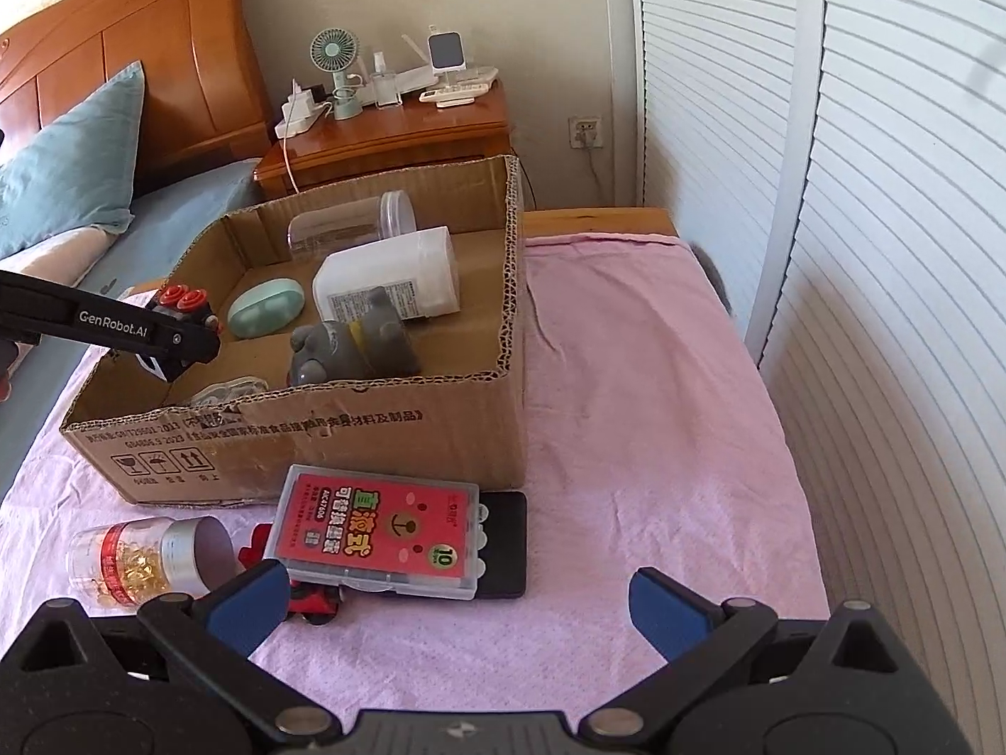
Input: camera-relative depth of the box at (449, 424) versus the wooden nightstand at (413, 133): closer or farther?
(A) farther (B) closer
Output: B
Input: What vertical direction in the picture is the red label at (346, 520) from the wooden nightstand at (413, 133), up or down?
(A) down (B) up
Output: A
Input: If someone dragged the red label at (346, 520) to the wooden nightstand at (413, 133), would that drag bring the object closer to the camera or farther from it?
(A) farther (B) closer
Output: A
Input: For the red label at (346, 520) to end up horizontally centred in the image, which way sideways does it need to move?
(A) right (B) left
Output: A
